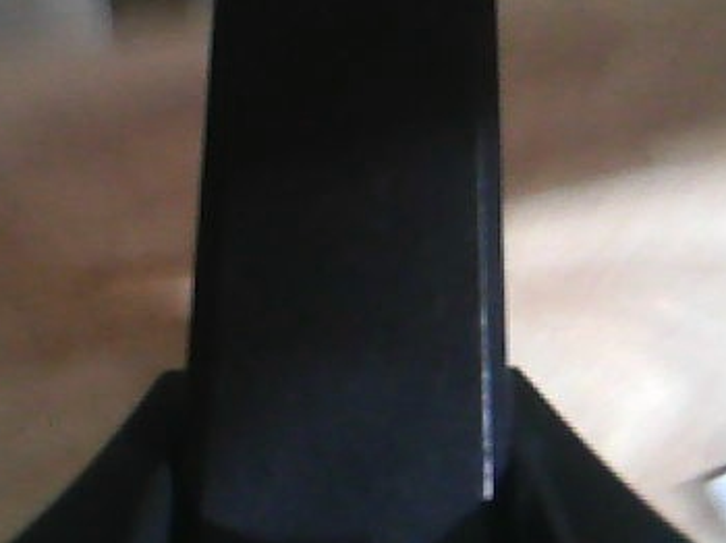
Would you say point (274,204) lies more than 0.23 m from where the camera is?
no
Depth reading at point (359,117)? In metres, please. Just the number.
0.107
Estimate the camera's range to point (252,237). In metres, please. Just the number.
0.100
Tell me how far into the scene point (222,440) sits, measured from the camera. In metres, please. Just the number.
0.095
